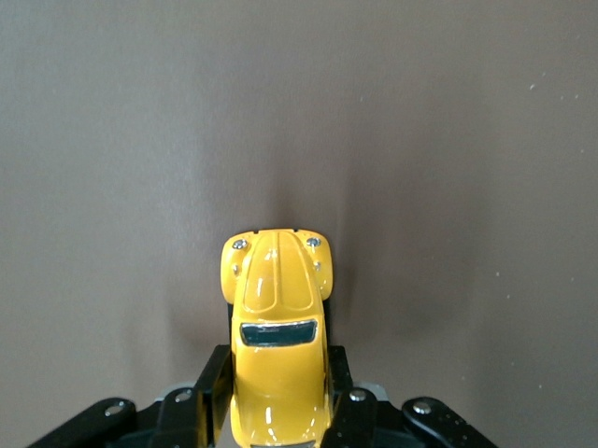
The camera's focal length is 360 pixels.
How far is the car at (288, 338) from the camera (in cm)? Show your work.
Actual size ≈ 3.7 cm
Endpoints: (231, 338), (326, 338)
Size in pixels = 326 - 231 = 95 px
Distance = focal length * actual size / size in pixels = 360 * 3.7 / 95 = 14.0 cm
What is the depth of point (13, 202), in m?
0.156
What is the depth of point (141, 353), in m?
0.166
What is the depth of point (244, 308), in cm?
13.8
